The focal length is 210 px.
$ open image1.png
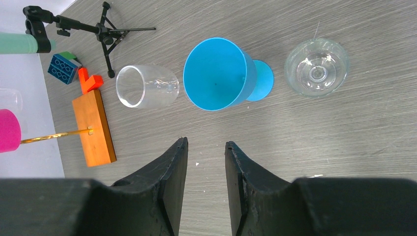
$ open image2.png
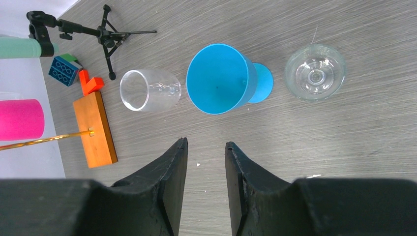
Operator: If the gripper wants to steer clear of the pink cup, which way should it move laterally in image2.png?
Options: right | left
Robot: right
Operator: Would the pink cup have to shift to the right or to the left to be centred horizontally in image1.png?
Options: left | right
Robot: right
